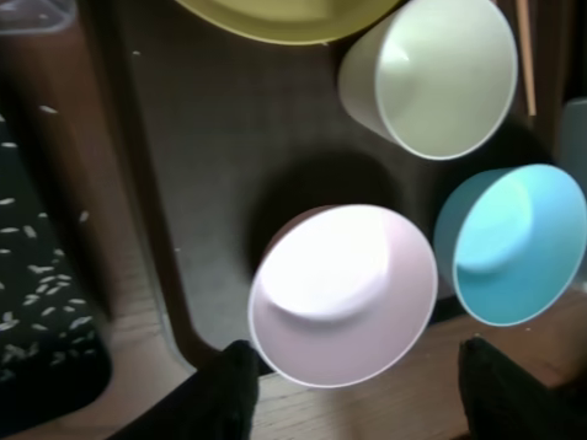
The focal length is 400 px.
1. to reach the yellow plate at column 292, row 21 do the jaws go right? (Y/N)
N.
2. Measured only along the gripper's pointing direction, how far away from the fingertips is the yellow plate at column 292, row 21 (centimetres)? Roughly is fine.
Roughly 18 centimetres.
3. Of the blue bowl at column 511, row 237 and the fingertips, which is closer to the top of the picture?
The blue bowl at column 511, row 237.
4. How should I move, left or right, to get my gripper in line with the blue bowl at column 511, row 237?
Right.
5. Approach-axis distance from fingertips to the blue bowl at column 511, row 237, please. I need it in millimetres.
Roughly 223 millimetres.
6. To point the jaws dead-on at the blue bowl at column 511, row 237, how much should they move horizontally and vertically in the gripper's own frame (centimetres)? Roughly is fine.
13 centimetres to the right, then 9 centimetres down.
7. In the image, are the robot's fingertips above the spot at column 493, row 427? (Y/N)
Y.
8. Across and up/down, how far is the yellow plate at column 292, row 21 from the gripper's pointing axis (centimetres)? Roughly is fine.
3 centimetres to the left, then 7 centimetres up.
